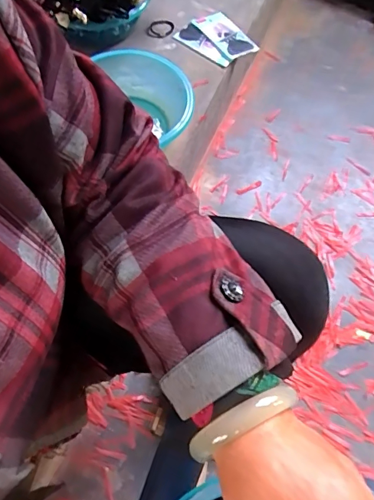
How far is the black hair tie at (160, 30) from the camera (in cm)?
89.1
